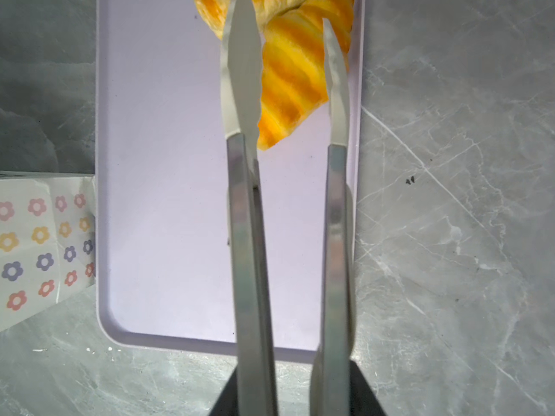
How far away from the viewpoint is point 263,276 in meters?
0.08

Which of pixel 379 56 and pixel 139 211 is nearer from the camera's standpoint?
pixel 379 56

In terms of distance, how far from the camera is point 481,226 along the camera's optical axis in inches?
10.34

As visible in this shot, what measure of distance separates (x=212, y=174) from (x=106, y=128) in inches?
4.98

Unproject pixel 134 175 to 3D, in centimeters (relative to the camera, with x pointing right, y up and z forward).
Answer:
(-15.1, 3.3, 31.9)

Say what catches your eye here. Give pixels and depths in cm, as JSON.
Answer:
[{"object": "striped croissant", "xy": [292, 74], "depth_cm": 24.5}]

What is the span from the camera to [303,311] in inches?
11.53

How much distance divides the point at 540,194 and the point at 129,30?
1.427 feet

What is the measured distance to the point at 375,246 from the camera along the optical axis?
281 mm

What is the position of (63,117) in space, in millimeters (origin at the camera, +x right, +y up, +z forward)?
(-235, 93, 336)

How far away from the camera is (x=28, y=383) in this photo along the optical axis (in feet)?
1.17

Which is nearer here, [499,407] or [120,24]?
[499,407]

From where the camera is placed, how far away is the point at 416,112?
27.0 centimetres

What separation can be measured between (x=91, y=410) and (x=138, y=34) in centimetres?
39.7

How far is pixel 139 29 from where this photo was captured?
312 millimetres

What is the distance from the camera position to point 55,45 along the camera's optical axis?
1.097ft

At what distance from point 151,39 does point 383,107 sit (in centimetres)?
24.7

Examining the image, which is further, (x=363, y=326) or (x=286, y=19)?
(x=363, y=326)
